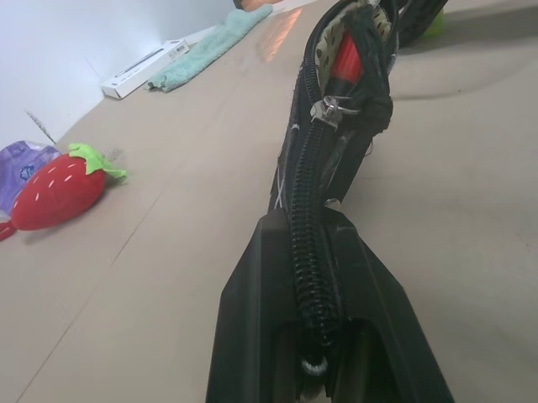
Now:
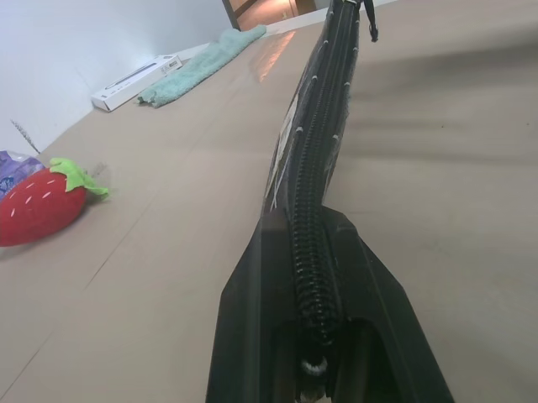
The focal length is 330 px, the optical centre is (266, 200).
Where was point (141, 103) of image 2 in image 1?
[151, 89]
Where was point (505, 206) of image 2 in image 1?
[523, 166]
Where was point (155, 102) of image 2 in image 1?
[165, 87]
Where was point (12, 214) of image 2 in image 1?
[36, 198]
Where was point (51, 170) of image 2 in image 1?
[71, 154]
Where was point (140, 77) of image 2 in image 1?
[149, 63]
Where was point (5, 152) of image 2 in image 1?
[23, 142]
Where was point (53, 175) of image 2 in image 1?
[73, 160]
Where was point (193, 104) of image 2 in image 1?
[203, 86]
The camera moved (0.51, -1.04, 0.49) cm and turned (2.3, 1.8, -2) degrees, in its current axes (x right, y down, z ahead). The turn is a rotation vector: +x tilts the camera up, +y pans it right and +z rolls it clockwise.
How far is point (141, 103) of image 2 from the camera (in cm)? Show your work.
Same point in image 1: (151, 89)
Lens distortion: small
Without the rotation = (151, 89) rotated by (-2.3, -1.8, 2) degrees = (145, 98)
Parallax in y = 98 − 103 = -5 px, too small to triangulate
Depth by eye ≈ 57.9 cm
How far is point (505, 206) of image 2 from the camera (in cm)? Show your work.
Same point in image 1: (523, 166)
Lens distortion: too large to triangulate
Depth by eye ≈ 17.9 cm
